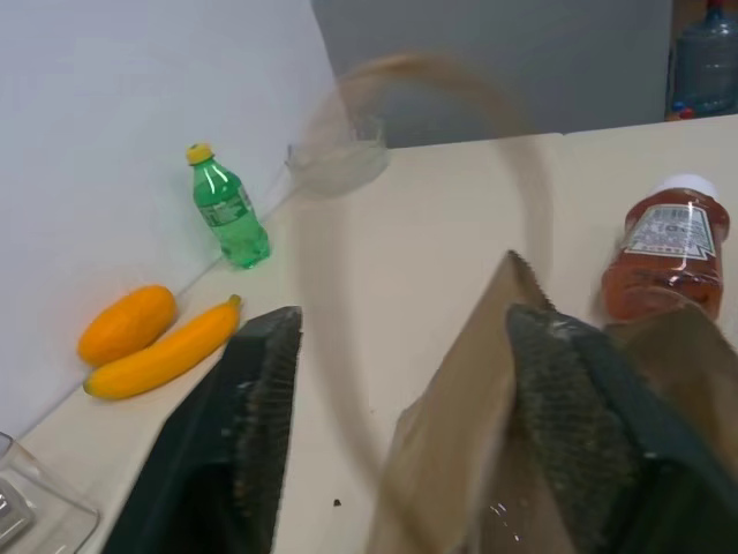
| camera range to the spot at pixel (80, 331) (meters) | 0.493 |
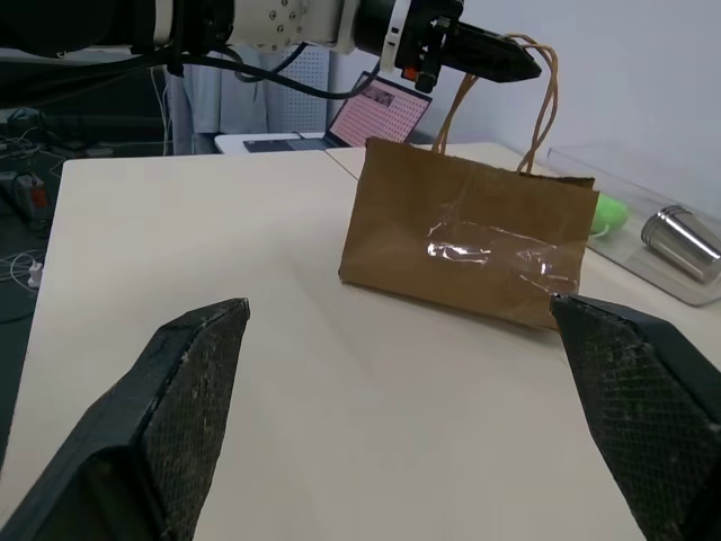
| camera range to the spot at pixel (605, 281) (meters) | 0.491 |
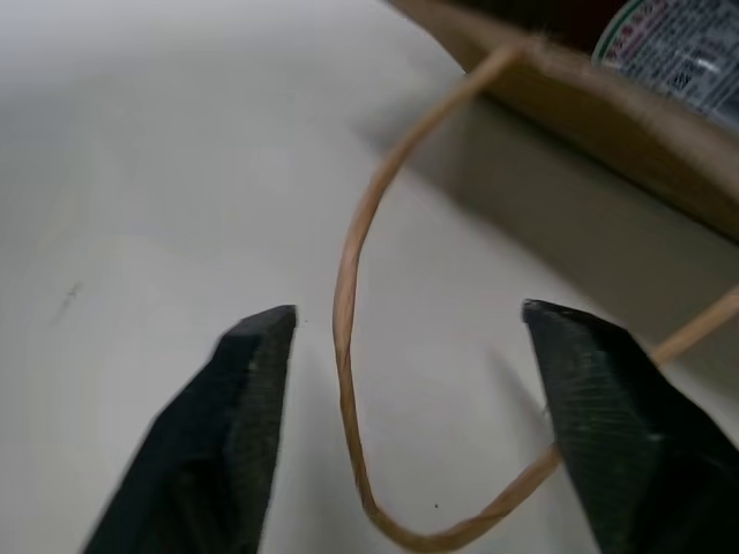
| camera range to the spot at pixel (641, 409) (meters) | 0.062 |
